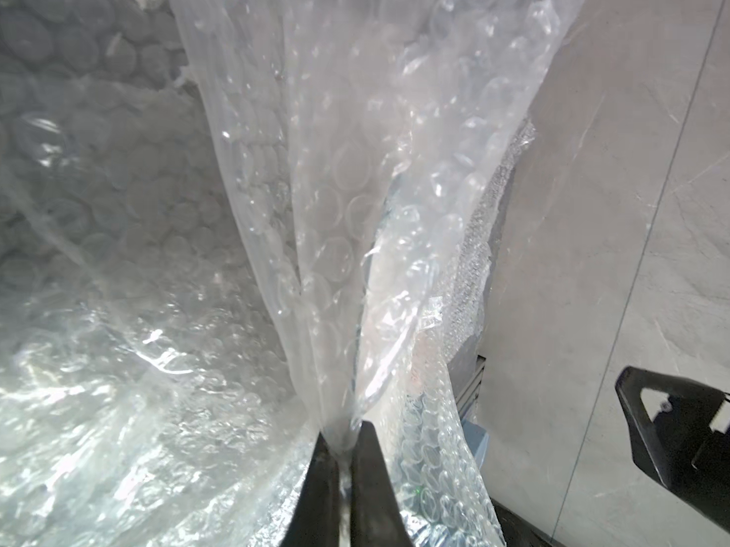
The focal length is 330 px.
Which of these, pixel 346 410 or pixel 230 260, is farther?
pixel 230 260

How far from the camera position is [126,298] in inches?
4.17

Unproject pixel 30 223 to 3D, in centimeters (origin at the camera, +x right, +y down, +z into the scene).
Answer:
(-8.9, -1.2, 8.2)

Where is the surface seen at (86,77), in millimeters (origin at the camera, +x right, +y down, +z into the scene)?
(-76, -50, 84)

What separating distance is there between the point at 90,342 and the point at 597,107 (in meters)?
0.635

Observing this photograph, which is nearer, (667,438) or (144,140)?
(144,140)

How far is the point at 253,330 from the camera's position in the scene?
0.155m

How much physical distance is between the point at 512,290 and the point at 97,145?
638 mm

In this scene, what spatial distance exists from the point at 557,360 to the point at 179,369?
0.639m

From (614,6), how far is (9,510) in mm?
712

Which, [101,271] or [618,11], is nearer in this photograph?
[101,271]

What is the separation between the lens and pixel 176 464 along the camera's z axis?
0.136 m

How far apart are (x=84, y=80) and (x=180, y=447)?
0.128 m

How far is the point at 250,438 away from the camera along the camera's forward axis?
167mm

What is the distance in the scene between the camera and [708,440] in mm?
208

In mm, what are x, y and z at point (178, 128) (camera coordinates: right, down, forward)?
(-62, -45, 106)

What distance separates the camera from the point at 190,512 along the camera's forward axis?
0.478ft

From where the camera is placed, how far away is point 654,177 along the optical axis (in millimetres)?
483

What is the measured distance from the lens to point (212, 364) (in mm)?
139

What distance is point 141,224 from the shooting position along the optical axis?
104 mm

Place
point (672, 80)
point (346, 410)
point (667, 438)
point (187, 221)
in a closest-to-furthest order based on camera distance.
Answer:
point (346, 410)
point (187, 221)
point (667, 438)
point (672, 80)

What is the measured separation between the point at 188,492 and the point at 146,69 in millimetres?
156

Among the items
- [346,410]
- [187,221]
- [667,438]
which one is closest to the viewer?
[346,410]
